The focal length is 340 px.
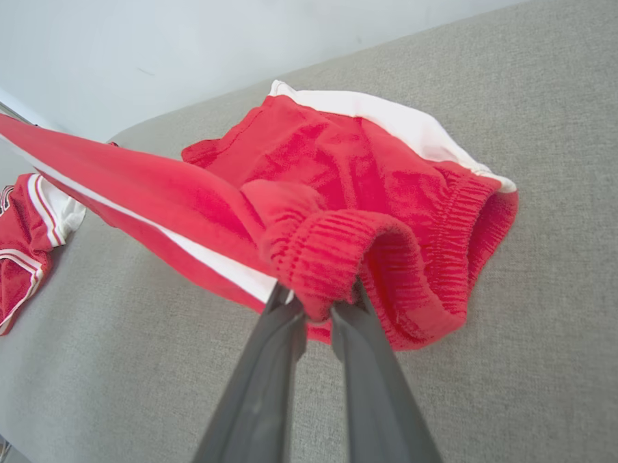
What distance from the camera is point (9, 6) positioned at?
2.030 ft

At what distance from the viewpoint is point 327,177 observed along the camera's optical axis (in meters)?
0.234

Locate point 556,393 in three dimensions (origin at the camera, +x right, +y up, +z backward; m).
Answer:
(0.103, -0.068, -0.133)

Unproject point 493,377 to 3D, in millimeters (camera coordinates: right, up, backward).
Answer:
(83, -66, -146)

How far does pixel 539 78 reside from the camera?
0.683ft

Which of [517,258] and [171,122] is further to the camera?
[171,122]

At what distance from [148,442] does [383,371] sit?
0.815ft

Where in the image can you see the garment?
(372, 184)

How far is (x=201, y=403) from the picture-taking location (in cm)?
22.4

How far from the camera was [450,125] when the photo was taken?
8.76 inches

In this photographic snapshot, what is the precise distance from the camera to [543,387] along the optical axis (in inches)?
5.35

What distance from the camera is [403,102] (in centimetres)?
25.9

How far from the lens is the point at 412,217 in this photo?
0.168 m

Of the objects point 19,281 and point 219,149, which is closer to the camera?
point 219,149

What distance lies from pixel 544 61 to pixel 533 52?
0.052 ft

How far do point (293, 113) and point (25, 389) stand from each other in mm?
399

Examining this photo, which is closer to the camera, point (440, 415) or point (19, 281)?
point (440, 415)

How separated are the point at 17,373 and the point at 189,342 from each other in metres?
0.286
